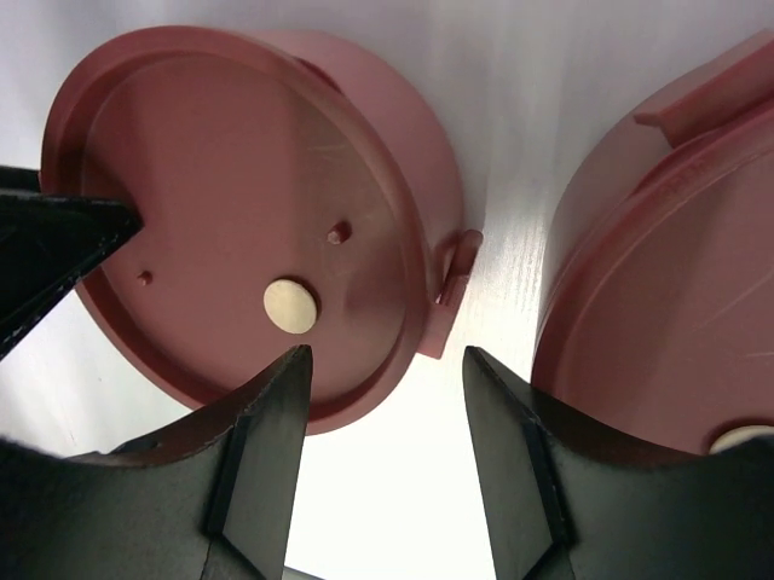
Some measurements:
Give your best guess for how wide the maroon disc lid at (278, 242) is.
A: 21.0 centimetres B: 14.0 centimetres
B
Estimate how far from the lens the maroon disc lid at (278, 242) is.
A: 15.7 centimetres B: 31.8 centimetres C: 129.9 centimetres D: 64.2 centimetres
A
